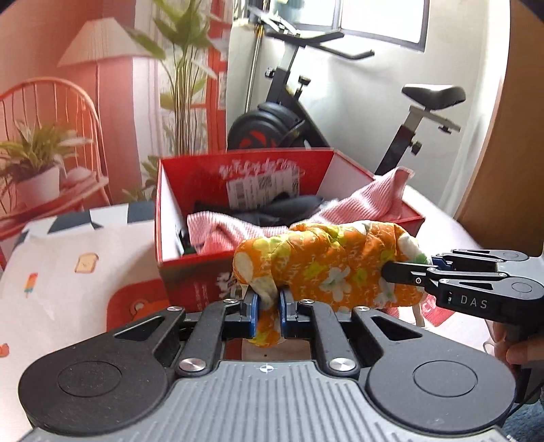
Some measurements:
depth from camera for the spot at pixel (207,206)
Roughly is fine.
Approximately 377 mm.

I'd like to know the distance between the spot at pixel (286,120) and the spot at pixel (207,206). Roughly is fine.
Approximately 733 mm.

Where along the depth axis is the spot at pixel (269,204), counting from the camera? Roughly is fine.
Approximately 375 mm.

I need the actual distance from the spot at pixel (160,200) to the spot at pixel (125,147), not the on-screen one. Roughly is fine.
Approximately 499 mm.

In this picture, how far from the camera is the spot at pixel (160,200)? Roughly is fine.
Approximately 245 mm.

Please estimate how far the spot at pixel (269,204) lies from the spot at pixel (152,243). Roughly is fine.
Approximately 188 mm.

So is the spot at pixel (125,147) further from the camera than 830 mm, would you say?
Nope.

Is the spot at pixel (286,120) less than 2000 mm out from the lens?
Yep.

